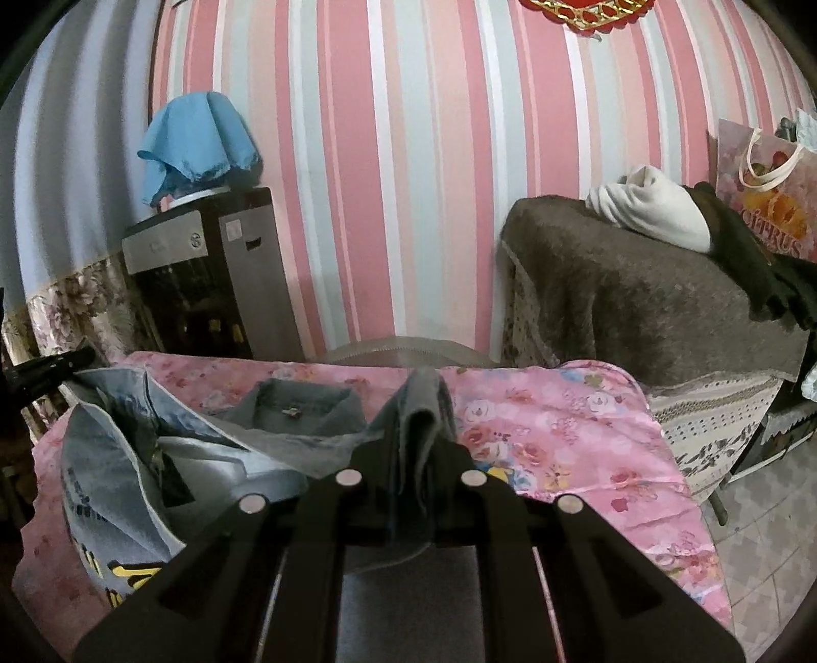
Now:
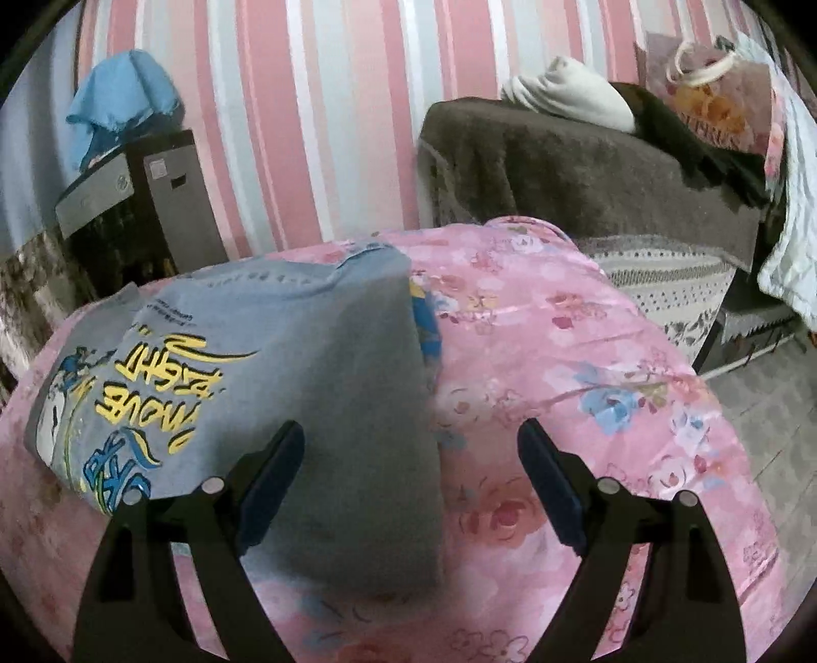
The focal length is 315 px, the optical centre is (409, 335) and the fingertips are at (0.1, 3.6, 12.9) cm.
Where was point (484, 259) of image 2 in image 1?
[563, 427]
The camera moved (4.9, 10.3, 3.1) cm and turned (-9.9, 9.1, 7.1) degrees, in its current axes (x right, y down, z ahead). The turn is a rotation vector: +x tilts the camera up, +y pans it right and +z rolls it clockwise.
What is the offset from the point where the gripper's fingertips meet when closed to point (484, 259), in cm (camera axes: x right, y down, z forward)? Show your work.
Match in image 1: (563, 427)
Lens distortion: too large to triangulate
Depth: about 31.2 cm
Right of the camera: about 7.7 cm
Down from the camera: about -7.8 cm
Offset = (right, down, depth) - fingertips = (7.7, -7.8, 31.2) - (0.1, 3.6, 12.9) = (7.6, -11.4, 18.3) cm
Between the fingers? no
